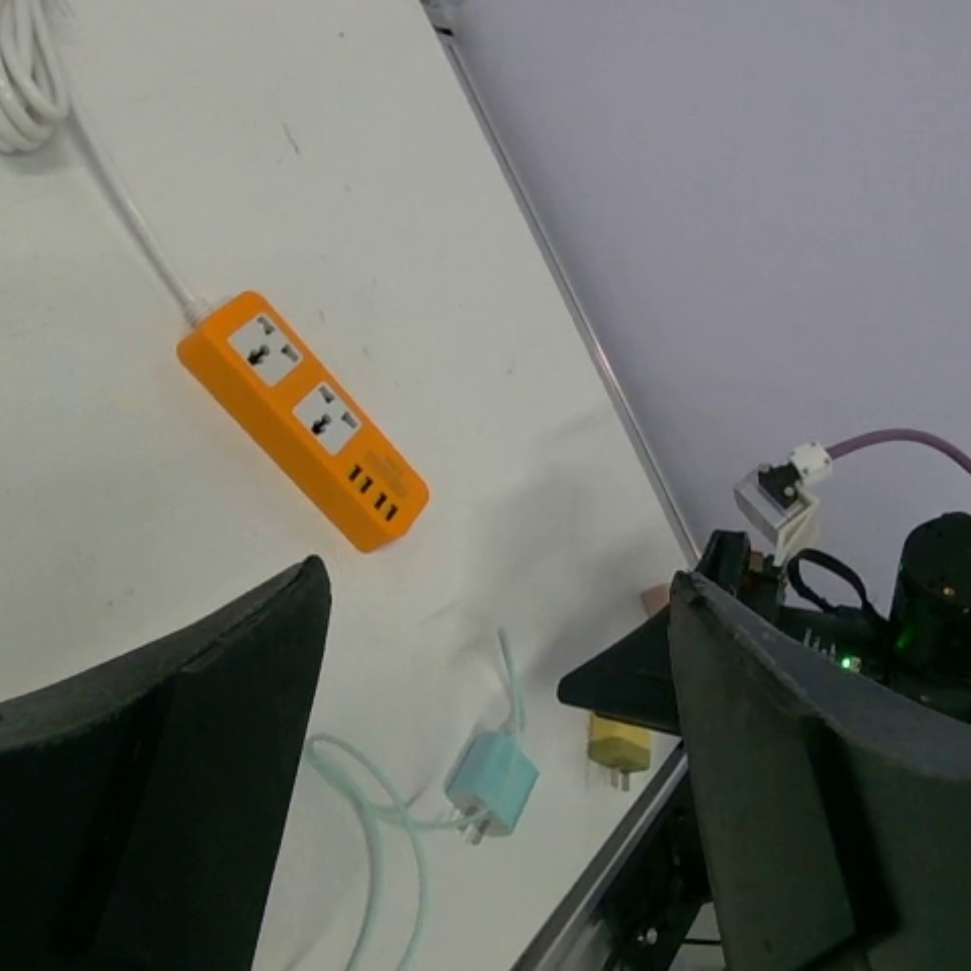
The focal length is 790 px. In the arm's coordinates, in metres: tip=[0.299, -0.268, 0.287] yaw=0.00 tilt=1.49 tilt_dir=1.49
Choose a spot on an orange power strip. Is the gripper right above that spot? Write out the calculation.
Orange power strip: at (245, 355)
Going straight down, the gripper lands at: (22, 789)
Offset right in the image ≈ 0.023 m
Offset up in the image ≈ 0.219 m
Image right, in the arm's axes = (cos(yaw), sin(yaw)) = (cos(0.00), sin(0.00)) = (1.000, 0.000)
Image up, in the arm's axes = (-sin(yaw), cos(yaw)) = (0.000, 1.000)
Move = offset right * image right + offset up * image up = 0.023 * (1.000, 0.000) + 0.219 * (0.000, 1.000) = (0.023, 0.219) m
New position = tip + move = (0.299, -0.268) + (0.023, 0.219) = (0.322, -0.049) m
Length of the move = sqrt(0.023^2 + 0.219^2) = 0.220 m
Lined up (within 0.02 m)? 0.220 >= 0.02, so no
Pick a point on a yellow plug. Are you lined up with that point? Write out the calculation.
Yellow plug: at (620, 747)
Going straight down, the gripper lands at: (22, 789)
Offset right in the image ≈ 0.351 m
Offset up in the image ≈ 0.086 m
Image right, in the arm's axes = (cos(yaw), sin(yaw)) = (cos(0.00), sin(0.00)) = (1.000, 0.000)
Image up, in the arm's axes = (-sin(yaw), cos(yaw)) = (0.000, 1.000)
Move = offset right * image right + offset up * image up = 0.351 * (1.000, 0.000) + 0.086 * (0.000, 1.000) = (0.351, 0.086) m
New position = tip + move = (0.299, -0.268) + (0.351, 0.086) = (0.650, -0.182) m
Length of the move = sqrt(0.351^2 + 0.086^2) = 0.361 m
Lined up (within 0.02 m)? 0.361 >= 0.02, so no
